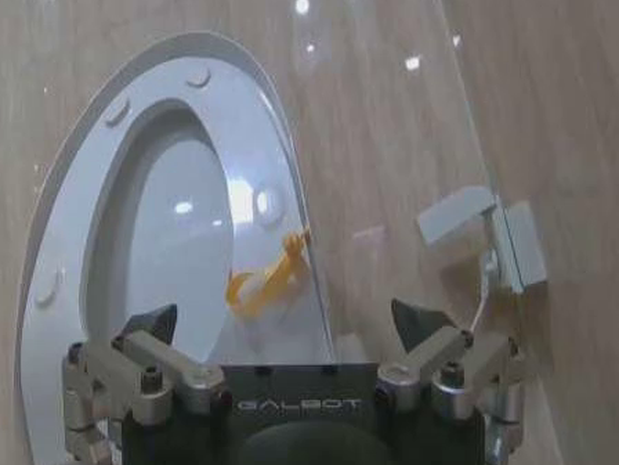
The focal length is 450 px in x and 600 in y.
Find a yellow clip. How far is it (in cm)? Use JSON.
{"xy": [267, 284], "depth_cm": 43.8}
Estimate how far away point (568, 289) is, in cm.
52.0
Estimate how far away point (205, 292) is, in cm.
53.5
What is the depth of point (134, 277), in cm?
57.6
